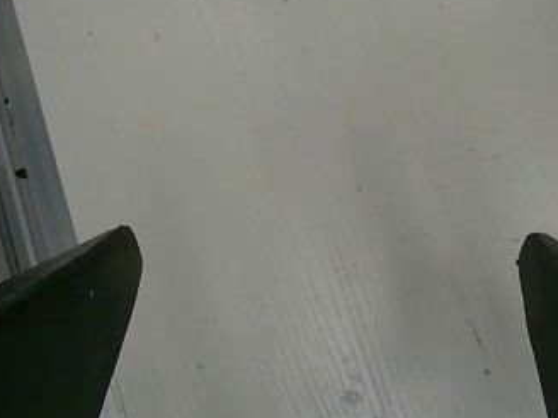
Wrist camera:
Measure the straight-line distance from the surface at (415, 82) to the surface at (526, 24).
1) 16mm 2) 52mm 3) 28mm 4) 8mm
2

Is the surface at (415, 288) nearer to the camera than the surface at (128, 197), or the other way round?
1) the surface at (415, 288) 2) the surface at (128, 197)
1

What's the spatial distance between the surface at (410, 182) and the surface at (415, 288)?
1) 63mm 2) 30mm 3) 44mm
3

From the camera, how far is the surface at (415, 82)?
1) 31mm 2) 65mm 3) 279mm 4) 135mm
3

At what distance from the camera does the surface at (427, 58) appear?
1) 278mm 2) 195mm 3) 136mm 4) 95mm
1

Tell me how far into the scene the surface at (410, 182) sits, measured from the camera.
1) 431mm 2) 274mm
2

